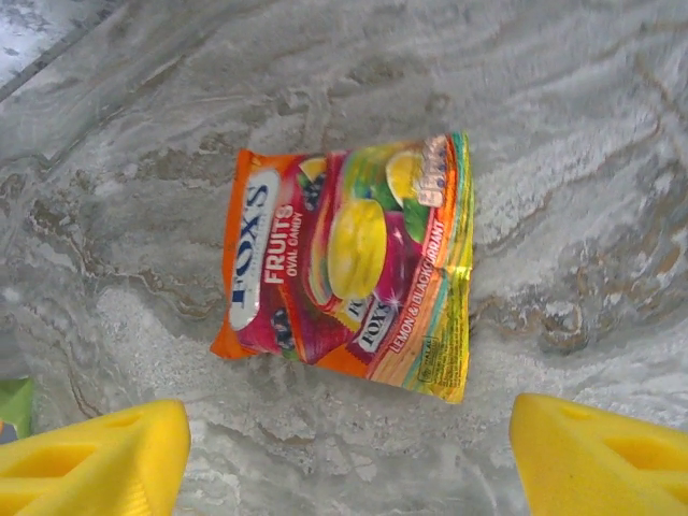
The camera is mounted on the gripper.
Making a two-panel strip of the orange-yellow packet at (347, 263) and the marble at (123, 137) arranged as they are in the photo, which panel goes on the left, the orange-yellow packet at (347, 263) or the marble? The marble.
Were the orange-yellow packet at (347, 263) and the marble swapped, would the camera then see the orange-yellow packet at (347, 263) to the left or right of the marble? Left.
